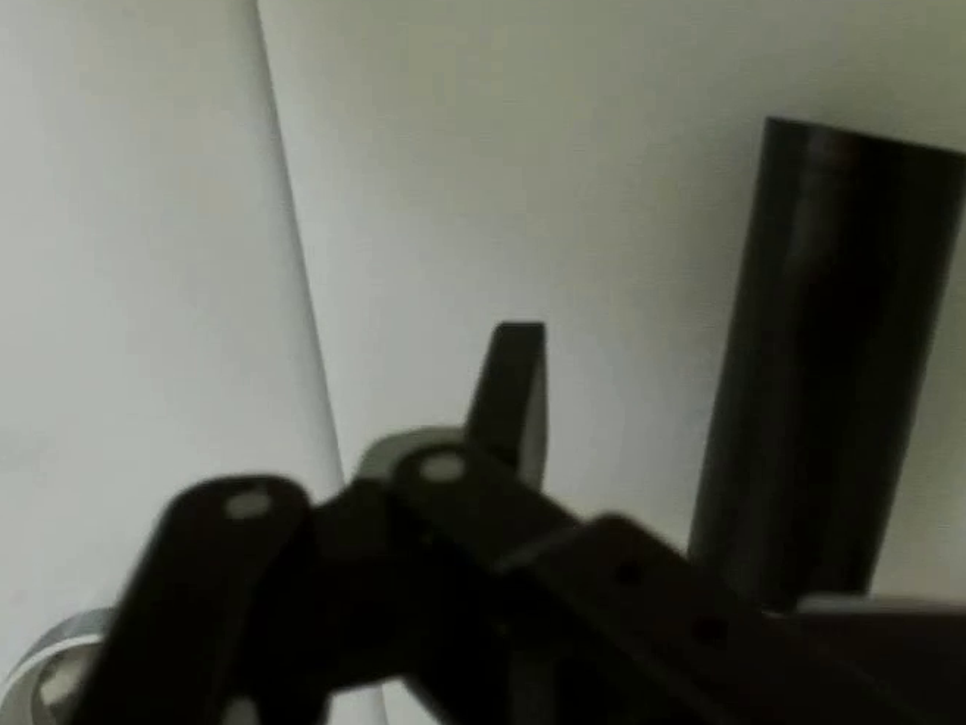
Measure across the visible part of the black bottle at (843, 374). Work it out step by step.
Physical size: about 3.9 cm
Edge pixels: (725, 351), (918, 390)
Size in the image = sqrt((918 - 725)^2 + (390 - 351)^2) = 197 px
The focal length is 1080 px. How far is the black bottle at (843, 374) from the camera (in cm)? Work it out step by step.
Depth = focal length * physical size / size in the image = 1080 * 3.9 / 197 = 21.4 cm
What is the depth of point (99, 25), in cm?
21.6
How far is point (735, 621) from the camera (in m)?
0.086
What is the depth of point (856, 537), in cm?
21.9
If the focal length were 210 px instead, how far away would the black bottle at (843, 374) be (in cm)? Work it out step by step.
Depth = focal length * physical size / size in the image = 210 * 3.9 / 197 = 4.2 cm
